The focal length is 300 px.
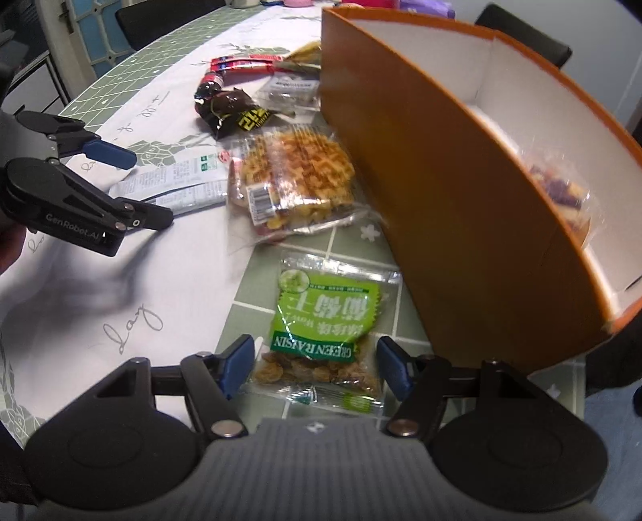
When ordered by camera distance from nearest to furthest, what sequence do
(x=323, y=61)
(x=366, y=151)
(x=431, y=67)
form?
1. (x=366, y=151)
2. (x=323, y=61)
3. (x=431, y=67)

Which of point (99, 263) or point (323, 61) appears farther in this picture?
point (323, 61)

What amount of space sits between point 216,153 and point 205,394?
8.91 inches

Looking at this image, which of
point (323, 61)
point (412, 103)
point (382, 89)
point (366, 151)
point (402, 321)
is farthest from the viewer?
point (323, 61)

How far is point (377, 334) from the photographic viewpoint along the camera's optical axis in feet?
0.561

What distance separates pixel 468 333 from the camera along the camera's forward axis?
4.90 inches

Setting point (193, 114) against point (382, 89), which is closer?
point (382, 89)

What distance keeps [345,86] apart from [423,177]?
11.9cm

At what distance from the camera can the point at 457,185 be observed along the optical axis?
0.363 ft

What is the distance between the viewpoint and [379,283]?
18.9cm

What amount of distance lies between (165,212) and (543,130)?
1.200 ft

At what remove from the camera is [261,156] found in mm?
208

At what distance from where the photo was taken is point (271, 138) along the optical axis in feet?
0.714

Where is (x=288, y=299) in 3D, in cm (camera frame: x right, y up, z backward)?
(-1.5, -1.6, -15.9)

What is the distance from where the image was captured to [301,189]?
190mm

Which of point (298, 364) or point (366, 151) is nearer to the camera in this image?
point (298, 364)

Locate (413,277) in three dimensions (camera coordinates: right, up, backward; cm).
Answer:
(5.8, -0.4, -17.4)

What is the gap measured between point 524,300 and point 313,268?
13.1 centimetres

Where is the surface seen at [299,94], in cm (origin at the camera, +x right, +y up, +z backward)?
(-1.8, 17.8, -26.7)

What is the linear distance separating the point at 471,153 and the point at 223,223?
0.562 ft

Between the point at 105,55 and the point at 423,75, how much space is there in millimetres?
2021

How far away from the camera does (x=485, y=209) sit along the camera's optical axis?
0.322 ft

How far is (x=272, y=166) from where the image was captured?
19.9 cm
